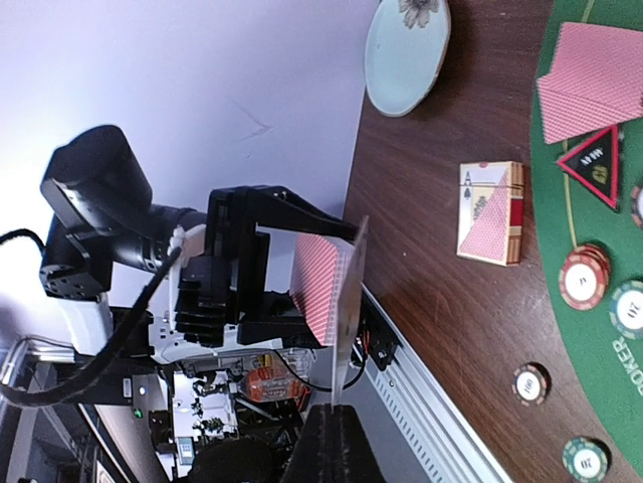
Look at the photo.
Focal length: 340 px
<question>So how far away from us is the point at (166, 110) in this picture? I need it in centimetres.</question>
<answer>49.7 cm</answer>
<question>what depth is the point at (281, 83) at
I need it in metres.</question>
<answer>0.533 m</answer>
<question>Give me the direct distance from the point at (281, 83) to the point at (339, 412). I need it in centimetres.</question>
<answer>55.1 cm</answer>
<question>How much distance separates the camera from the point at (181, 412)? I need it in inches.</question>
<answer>127.5 in</answer>
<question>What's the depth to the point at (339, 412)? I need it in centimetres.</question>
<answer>8.4 cm</answer>
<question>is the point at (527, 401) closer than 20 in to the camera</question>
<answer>yes</answer>
